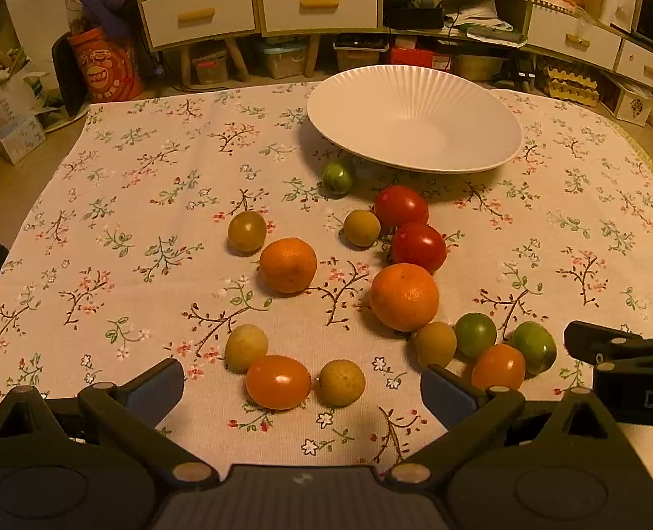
<question>How far off is point (547, 452) from whoever took this picture? Reply in plain English.</question>
<answer>I'd say 2.3 inches.</answer>
<question>Find the depth of point (78, 279). Reply in plain English.</question>
<answer>Close to 10.1 inches.</answer>
<question>For this image, determine the depth of point (25, 454). Reply in plain English.</question>
<answer>Its depth is about 1.9 inches.</answer>
<question>What's farther from the viewpoint: point (243, 75) or point (458, 433)? Reply in plain English.</question>
<answer>Point (243, 75), by depth.</answer>
